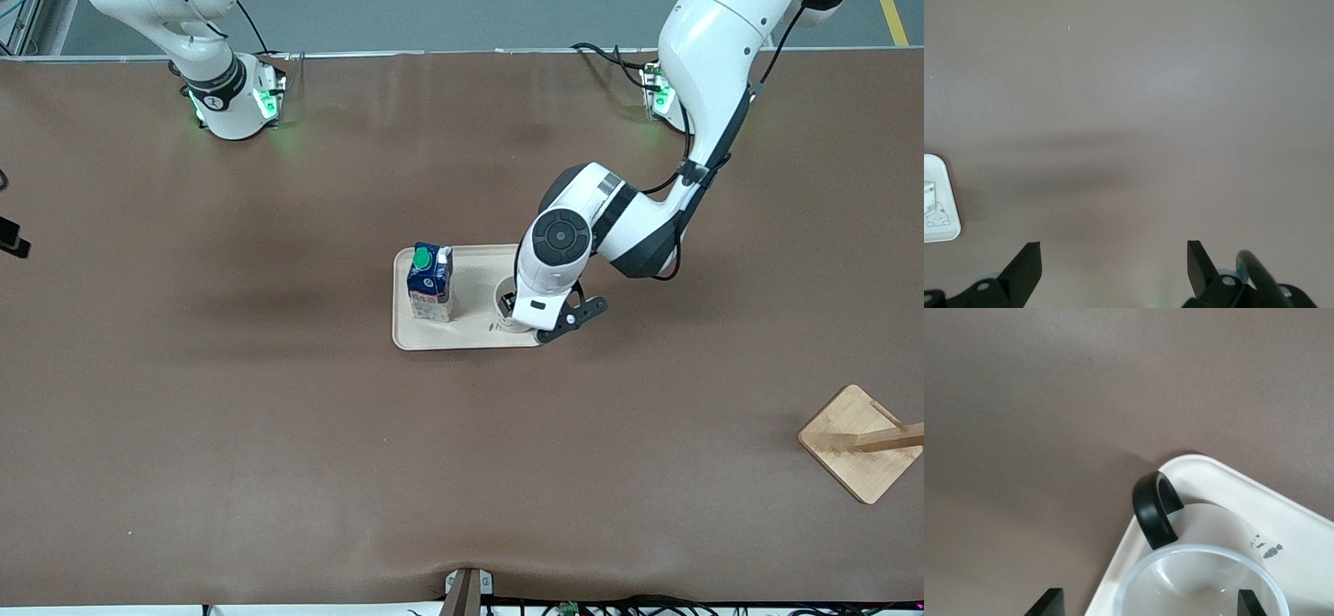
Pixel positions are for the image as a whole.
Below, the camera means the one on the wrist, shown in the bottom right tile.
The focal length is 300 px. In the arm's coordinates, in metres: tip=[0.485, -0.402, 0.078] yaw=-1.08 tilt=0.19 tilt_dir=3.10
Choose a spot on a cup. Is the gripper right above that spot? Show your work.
Cup: pixel (1197, 601)
Going straight down, the gripper lands at: (1166, 546)
Error right in the image ≈ 0.026 m
Error up in the image ≈ -0.041 m
Image right, in the arm's axes = (cos(yaw), sin(yaw)) = (cos(-1.08), sin(-1.08)) = (0.471, -0.882)
Image up, in the arm's axes = (-sin(yaw), cos(yaw)) = (0.882, 0.471)
Move = error right × image right + error up × image up = 0.026 × (0.471, -0.882) + (-0.041) × (0.882, 0.471) = (-0.024, -0.042) m
Goal = tip + move = (0.485, -0.402) + (-0.024, -0.042) = (0.461, -0.444) m
Length of the move = √((-0.024)² + (-0.042)²) = 0.048 m
Lined up (within 0.02 m)? 0.048 ≥ 0.02, so no
